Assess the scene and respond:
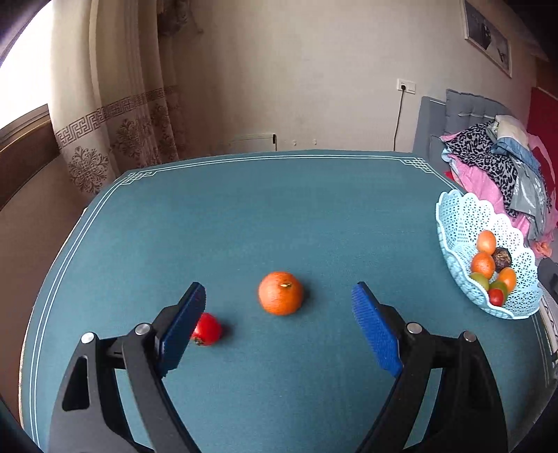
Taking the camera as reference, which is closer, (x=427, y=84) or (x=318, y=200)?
(x=318, y=200)

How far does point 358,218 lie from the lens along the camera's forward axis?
0.282 m

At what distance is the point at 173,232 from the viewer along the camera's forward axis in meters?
0.261

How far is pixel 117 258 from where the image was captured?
22.4cm

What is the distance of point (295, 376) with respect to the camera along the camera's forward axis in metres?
0.144

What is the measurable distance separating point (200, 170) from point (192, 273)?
24.3cm

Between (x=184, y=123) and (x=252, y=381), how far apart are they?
1.428 meters

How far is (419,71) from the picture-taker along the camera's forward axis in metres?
0.988

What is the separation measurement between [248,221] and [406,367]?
248mm

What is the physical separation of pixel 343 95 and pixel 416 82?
64.9 centimetres

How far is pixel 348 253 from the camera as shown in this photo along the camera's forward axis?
238mm

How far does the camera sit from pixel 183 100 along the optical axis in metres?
1.075

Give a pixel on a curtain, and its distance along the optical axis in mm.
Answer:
[115,105], 438 mm

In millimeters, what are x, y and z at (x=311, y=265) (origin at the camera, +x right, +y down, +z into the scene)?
(37, 39, 227)

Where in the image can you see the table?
[244, 216]

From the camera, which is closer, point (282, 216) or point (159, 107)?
point (282, 216)

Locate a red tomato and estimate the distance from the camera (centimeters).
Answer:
(206, 329), 15.4 centimeters

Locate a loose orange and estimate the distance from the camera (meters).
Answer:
[281, 293], 0.171 meters

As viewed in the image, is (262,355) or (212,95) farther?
(212,95)

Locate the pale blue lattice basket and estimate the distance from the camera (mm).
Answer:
[457, 223], 239 mm

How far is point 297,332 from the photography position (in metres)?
0.173

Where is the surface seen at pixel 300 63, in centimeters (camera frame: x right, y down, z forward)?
(14.4, -99.9, 101.3)
